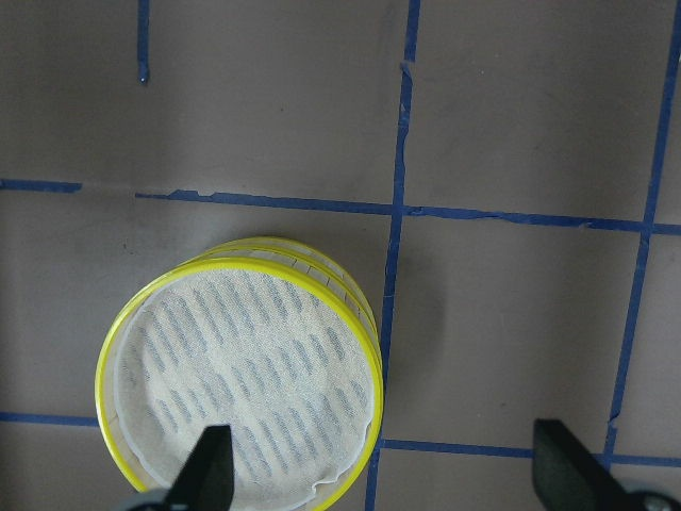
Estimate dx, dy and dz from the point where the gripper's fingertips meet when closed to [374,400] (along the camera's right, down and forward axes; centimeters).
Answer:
(1.1, 5.0, 20.8)

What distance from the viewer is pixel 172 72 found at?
449 millimetres

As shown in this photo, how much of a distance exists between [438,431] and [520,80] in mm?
346

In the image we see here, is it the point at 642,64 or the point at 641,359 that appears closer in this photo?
the point at 642,64

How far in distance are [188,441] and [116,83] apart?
1.063 feet

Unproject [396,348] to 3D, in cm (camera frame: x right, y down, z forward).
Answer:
(5.3, 9.2, 48.7)

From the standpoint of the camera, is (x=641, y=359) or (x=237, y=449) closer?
(x=237, y=449)

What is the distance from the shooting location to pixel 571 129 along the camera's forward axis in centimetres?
44.9

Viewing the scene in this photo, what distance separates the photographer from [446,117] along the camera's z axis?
1.476ft

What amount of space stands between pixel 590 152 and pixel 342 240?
24.1 cm

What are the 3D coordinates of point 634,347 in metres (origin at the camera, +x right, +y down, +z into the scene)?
(0.285, 0.090, 0.481)

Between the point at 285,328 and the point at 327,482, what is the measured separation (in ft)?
0.415

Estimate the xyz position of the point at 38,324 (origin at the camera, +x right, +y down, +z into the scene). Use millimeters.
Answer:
(-303, 68, 492)

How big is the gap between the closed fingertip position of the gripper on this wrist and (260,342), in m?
0.251

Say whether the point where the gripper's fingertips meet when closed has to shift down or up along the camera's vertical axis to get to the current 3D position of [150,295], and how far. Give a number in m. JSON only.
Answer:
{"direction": "up", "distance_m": 0.028}

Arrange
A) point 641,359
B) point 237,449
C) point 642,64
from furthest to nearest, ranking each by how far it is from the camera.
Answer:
1. point 641,359
2. point 642,64
3. point 237,449

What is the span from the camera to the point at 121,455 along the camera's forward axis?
381 millimetres

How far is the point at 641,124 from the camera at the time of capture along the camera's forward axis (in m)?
0.447

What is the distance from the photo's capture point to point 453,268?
0.472 meters

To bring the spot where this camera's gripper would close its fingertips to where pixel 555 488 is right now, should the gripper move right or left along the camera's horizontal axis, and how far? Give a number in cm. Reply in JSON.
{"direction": "right", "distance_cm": 4.5}

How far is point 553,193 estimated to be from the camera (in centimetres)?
45.9

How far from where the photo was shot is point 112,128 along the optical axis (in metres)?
0.459

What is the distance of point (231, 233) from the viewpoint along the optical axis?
1.553ft

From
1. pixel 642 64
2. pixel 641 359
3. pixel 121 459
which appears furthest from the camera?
pixel 641 359

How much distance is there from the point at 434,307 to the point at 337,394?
13.7 cm

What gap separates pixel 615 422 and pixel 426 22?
0.427m

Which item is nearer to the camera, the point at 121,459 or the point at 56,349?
the point at 121,459
